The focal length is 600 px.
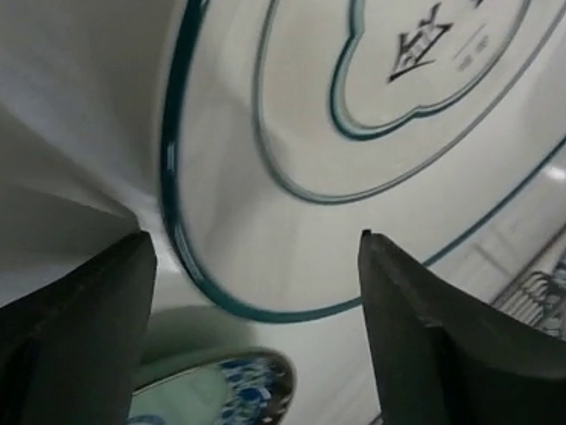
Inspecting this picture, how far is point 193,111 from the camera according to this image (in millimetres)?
125

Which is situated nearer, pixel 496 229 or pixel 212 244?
pixel 212 244

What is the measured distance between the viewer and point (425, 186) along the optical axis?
0.224 meters

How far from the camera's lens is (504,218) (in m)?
0.316

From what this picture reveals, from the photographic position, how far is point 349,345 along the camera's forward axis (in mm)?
297

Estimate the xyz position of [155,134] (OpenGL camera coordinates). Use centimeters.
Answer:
(-2.6, 1.6, -12.3)

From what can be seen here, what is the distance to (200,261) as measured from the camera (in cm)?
16.4

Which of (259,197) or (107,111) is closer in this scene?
(107,111)

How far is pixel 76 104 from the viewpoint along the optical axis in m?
0.106

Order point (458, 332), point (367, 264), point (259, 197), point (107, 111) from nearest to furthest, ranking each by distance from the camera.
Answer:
point (458, 332)
point (107, 111)
point (367, 264)
point (259, 197)

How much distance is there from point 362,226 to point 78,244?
0.110 metres

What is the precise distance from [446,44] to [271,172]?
6.3 centimetres

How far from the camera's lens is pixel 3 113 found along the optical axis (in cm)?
9.8

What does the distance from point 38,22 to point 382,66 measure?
9.1 cm

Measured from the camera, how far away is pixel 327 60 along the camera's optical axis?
0.460 feet

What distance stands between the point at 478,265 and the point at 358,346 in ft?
0.305

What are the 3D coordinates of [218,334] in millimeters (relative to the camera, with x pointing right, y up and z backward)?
(-21, -40, -201)

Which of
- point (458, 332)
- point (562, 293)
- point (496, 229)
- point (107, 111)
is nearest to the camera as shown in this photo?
point (458, 332)

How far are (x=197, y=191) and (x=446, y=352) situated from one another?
8.0 centimetres

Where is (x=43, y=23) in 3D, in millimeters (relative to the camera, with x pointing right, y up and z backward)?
(-38, 30, -92)

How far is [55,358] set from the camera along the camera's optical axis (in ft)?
0.298
